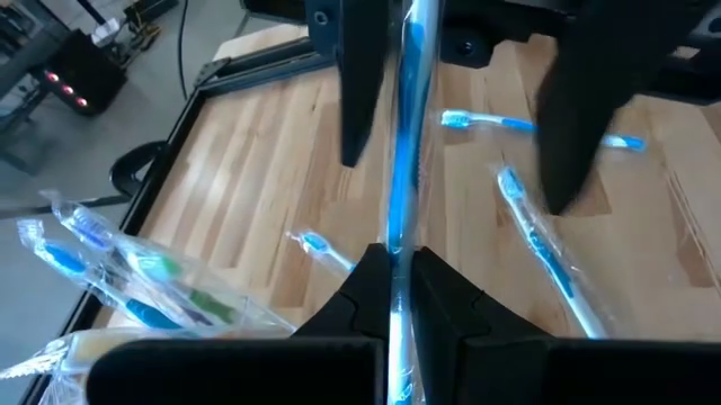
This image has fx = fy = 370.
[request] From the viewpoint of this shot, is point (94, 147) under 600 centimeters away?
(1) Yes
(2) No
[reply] 1
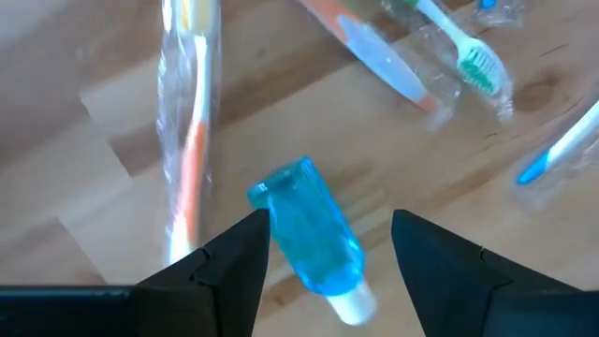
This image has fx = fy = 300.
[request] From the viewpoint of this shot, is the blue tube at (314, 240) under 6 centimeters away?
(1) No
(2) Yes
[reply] 1
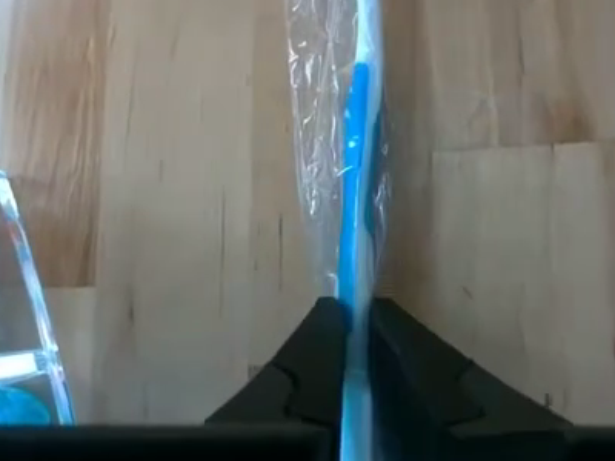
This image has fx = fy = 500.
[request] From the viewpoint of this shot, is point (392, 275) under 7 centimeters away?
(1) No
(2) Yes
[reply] 1
